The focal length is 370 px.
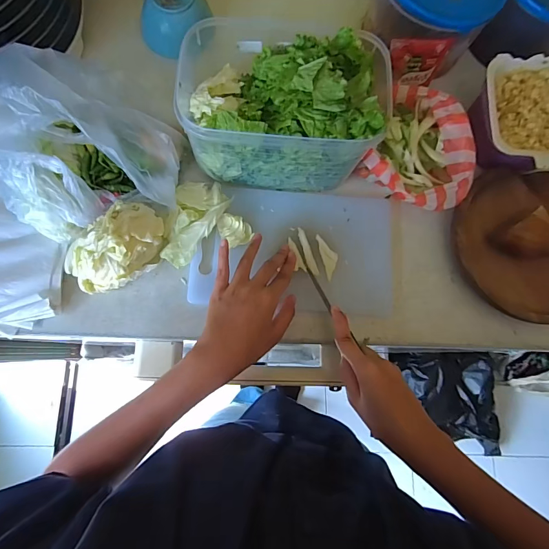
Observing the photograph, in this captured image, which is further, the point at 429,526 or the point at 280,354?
the point at 280,354

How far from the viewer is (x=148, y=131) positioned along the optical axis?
40.1 cm

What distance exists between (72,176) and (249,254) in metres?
0.200

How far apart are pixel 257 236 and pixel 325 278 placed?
3.73 inches

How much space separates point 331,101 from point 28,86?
28.1 cm

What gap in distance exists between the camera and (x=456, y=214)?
46.5cm

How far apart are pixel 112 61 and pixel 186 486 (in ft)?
1.651

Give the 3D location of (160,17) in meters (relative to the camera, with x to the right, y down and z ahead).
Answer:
(-0.149, -0.335, 0.466)

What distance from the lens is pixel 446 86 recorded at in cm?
54.4

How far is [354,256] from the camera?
456 millimetres

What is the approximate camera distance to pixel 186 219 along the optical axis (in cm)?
42.4

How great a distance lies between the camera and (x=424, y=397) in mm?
1267

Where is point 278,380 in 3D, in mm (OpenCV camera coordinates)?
(4, 134, 473)

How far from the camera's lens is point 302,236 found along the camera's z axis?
44.8 centimetres

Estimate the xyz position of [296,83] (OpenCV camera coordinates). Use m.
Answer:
(0.021, -0.186, 0.356)

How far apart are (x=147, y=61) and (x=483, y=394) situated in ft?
4.713

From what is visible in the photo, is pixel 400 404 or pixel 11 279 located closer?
pixel 400 404

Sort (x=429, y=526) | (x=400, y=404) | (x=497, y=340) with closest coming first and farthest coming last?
(x=429, y=526)
(x=400, y=404)
(x=497, y=340)

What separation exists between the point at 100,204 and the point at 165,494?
11.92 inches

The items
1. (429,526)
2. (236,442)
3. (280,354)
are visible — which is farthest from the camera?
(280,354)

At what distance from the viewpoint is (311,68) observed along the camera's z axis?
353 millimetres

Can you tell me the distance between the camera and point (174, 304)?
42.7 centimetres

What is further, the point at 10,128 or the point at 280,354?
the point at 280,354
